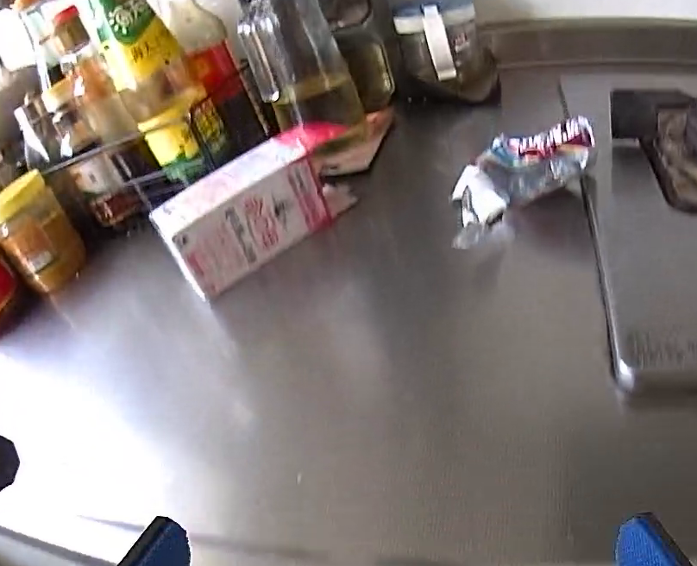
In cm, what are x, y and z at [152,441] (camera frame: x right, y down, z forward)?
(-11.1, 8.4, 27.2)

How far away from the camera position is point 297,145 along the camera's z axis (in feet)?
1.22

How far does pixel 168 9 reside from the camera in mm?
444

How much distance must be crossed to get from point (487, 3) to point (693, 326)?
0.49m

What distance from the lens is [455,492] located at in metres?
0.20

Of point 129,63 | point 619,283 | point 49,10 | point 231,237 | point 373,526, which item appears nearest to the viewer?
point 373,526

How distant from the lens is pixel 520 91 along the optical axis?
1.648 ft

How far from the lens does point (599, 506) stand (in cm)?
17.1

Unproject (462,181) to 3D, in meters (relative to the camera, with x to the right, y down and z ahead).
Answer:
(0.073, -0.068, 0.340)

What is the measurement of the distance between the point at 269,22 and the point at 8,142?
40.7cm

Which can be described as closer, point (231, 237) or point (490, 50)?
point (231, 237)

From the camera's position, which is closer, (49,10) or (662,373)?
(662,373)

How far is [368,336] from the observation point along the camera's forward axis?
282 mm

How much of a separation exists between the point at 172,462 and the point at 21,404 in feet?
0.61

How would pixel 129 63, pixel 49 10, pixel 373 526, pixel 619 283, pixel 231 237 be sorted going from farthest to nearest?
pixel 49 10 > pixel 129 63 > pixel 231 237 > pixel 619 283 > pixel 373 526

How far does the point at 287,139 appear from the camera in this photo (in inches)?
15.18

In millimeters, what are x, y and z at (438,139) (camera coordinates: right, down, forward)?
(77, -129, 454)

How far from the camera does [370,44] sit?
0.52 meters

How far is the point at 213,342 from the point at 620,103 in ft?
1.06

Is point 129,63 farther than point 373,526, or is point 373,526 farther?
point 129,63

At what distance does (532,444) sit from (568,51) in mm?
511

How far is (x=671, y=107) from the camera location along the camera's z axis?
35.5 cm

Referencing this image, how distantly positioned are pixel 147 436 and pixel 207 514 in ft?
0.25
